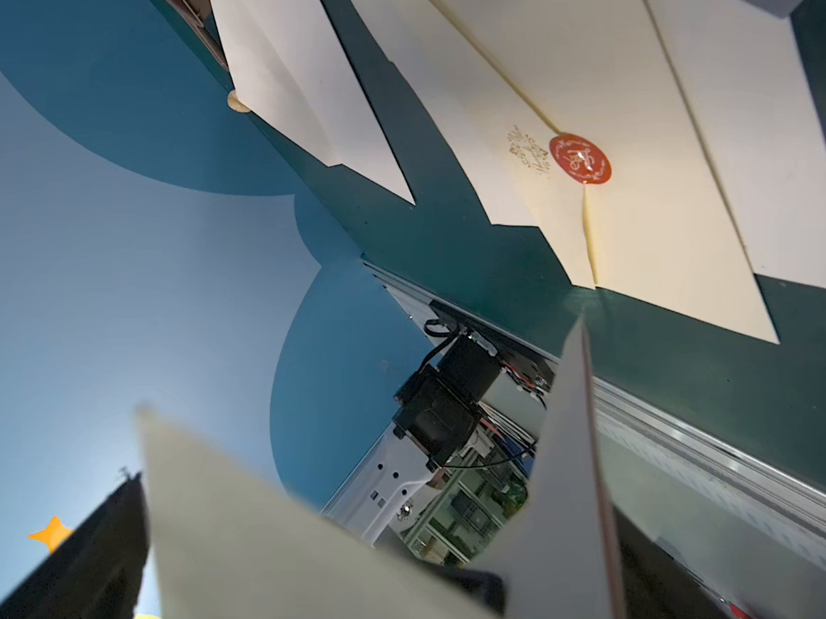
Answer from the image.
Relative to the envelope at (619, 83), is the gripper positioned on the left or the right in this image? left
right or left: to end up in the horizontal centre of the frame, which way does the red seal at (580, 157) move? left
